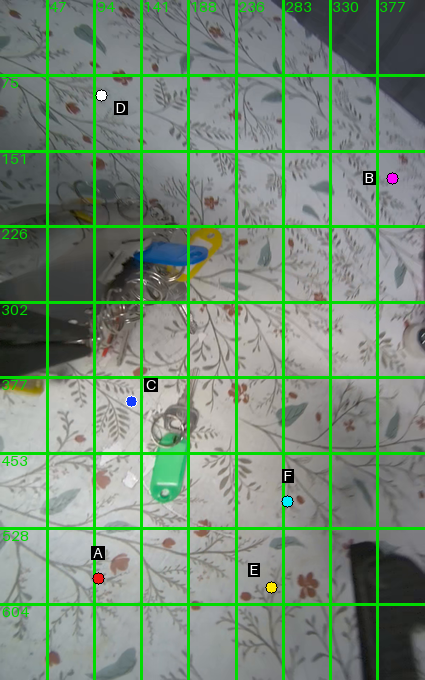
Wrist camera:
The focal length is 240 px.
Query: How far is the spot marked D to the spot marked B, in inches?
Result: 12.7 inches.
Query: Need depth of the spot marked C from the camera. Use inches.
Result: 7.3 inches.
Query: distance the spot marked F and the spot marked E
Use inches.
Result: 2.4 inches.
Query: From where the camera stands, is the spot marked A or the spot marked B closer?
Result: The spot marked A.
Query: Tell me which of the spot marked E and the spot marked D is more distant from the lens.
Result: The spot marked D.
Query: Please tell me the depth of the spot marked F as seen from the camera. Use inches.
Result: 8.0 inches.
